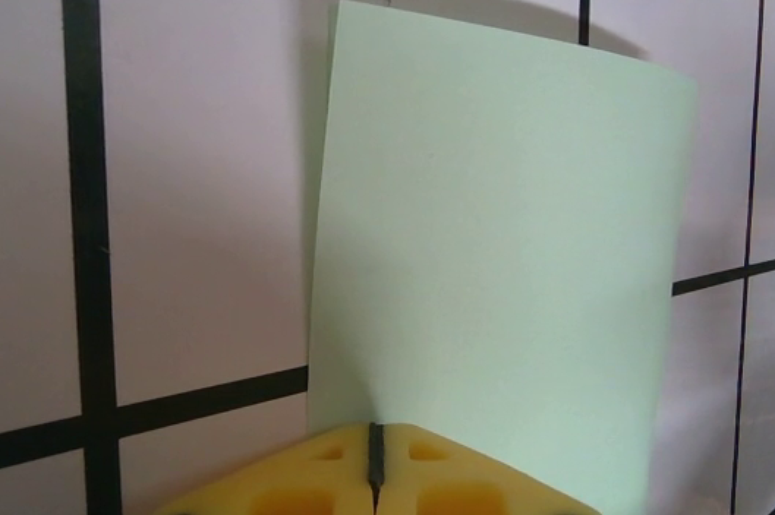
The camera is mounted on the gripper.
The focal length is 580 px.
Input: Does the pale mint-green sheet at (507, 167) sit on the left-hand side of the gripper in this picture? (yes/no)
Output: No
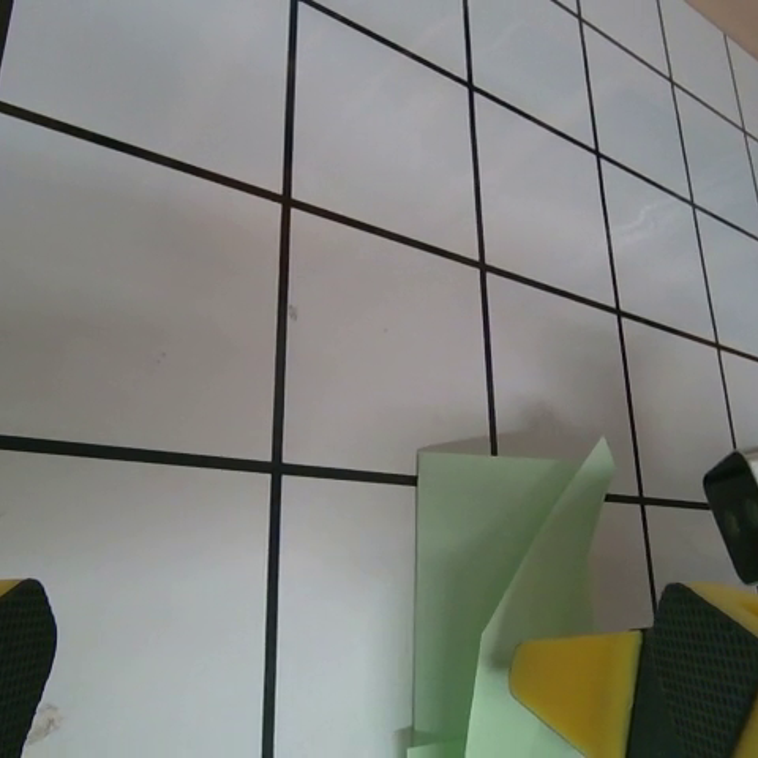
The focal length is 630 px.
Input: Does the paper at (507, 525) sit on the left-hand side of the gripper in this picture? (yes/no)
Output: No
